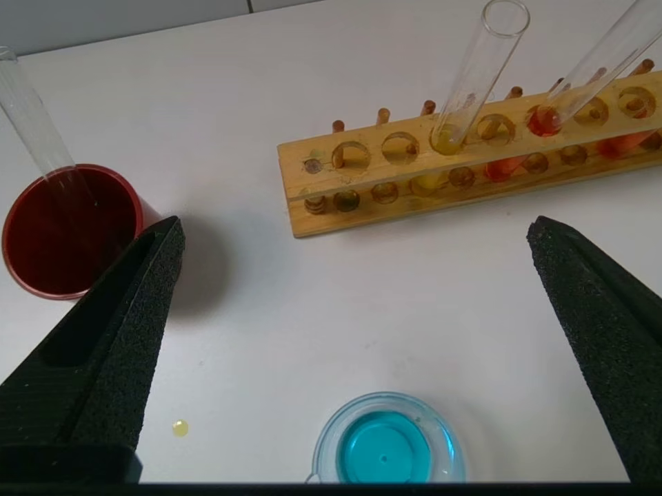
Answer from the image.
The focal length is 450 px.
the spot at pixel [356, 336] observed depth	12.7 in.
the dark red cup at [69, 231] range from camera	11.4 in.
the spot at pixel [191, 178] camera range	14.2 in.
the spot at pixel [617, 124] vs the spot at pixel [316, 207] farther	The spot at pixel [316, 207].
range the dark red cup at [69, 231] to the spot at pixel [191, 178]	4.1 in.
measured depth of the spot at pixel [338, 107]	14.8 in.
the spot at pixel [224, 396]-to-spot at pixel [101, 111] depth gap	2.6 in.
